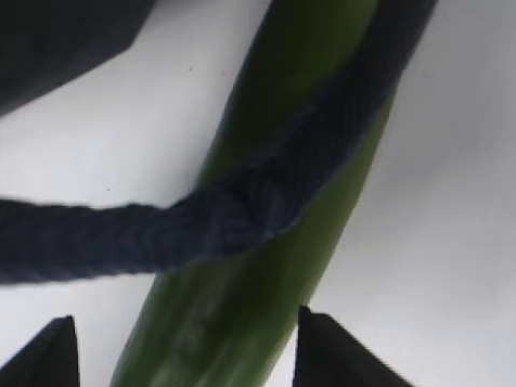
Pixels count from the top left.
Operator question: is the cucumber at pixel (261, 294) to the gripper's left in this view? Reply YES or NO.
NO.
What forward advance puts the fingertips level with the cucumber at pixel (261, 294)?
Approximately 2.1 cm.
